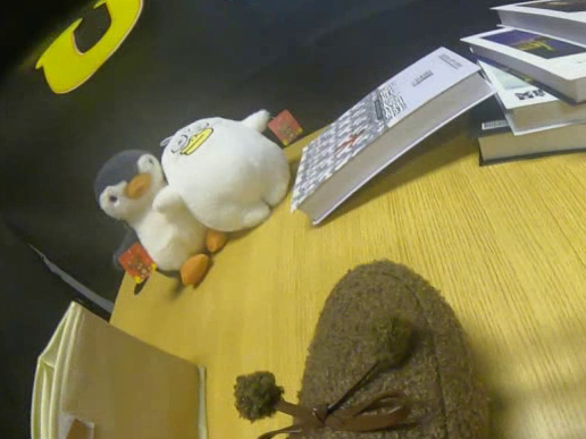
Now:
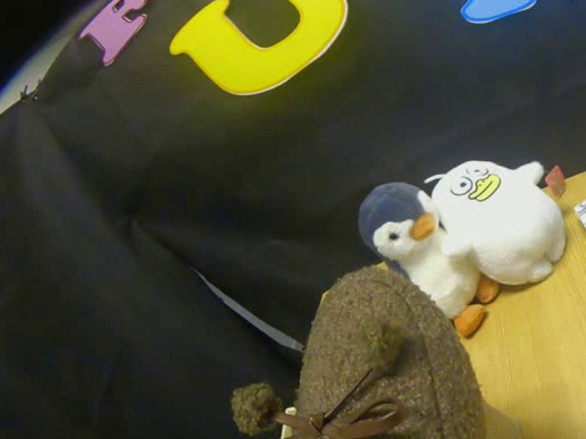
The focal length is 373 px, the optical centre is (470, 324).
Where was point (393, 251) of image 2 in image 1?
[115, 211]
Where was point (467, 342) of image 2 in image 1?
[191, 295]
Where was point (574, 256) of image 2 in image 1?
[289, 197]
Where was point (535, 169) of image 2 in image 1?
[260, 117]
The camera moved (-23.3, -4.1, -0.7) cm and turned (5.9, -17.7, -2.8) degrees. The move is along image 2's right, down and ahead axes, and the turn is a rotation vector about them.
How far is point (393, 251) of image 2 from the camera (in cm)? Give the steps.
Match in image 1: (115, 211)
Lens distortion: too large to triangulate
Depth ≈ 42.8 cm
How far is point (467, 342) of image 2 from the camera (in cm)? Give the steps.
Match in image 1: (191, 295)
Lens distortion: too large to triangulate
Depth ≈ 51.0 cm
